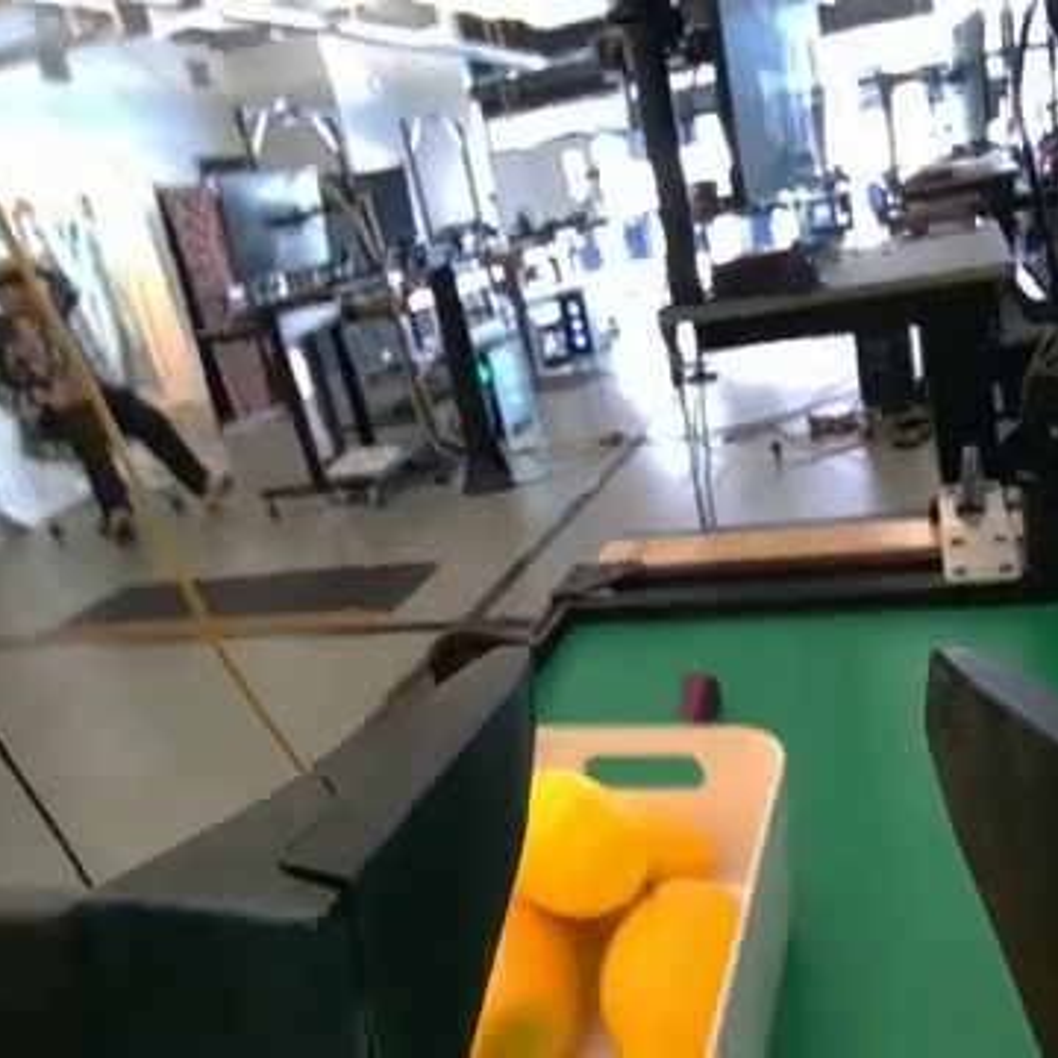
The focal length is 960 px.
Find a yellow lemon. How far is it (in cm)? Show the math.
Position in the image: (583, 847)
Endpoints: (574, 918), (597, 782)
Size in the image = √((597 − 574)² + (918 − 782)²) = 138 px
True size ≈ 5.0 cm
Distance from the camera = focal length × true size / size in the image = 960 × 5.0 / 138 = 34.8 cm
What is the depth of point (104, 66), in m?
4.486
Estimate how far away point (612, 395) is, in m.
5.040
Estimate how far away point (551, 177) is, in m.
4.681
